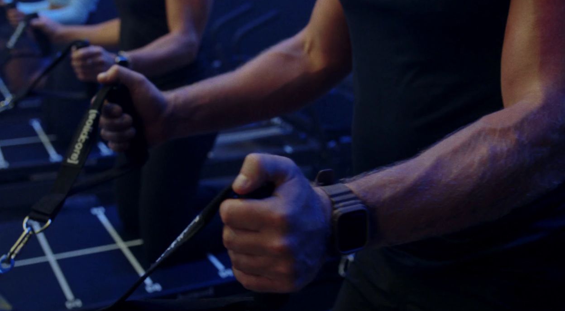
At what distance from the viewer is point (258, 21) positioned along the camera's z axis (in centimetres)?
497

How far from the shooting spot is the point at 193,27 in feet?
8.73

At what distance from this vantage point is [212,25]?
7.40 metres

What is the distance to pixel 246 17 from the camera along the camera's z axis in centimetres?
771

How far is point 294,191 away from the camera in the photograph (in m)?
0.80

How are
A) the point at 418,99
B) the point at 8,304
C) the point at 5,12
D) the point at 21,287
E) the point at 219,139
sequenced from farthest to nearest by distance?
the point at 219,139 → the point at 5,12 → the point at 21,287 → the point at 8,304 → the point at 418,99

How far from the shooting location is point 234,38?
5151 millimetres

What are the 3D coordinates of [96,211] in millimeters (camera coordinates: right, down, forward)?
(-982, 293, 3384)

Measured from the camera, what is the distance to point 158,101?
4.67 ft

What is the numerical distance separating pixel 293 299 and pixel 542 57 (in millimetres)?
1937

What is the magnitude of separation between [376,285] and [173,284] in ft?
4.49

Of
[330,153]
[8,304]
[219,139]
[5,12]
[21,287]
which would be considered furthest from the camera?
[219,139]

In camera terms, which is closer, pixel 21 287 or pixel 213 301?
pixel 213 301

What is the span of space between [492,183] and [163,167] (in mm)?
1905

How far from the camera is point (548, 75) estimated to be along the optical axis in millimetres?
1021

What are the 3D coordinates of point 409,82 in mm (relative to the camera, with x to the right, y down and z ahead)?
(253, -145, 1300)

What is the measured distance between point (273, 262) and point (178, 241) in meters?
0.22

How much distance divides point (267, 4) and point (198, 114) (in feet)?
19.7

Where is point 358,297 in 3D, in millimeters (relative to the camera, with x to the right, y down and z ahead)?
(178, 330, 1516)

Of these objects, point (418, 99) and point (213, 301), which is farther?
point (418, 99)

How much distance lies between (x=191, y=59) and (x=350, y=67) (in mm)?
1220

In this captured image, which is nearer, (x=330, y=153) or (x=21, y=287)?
(x=21, y=287)

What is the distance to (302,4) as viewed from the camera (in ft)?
23.3
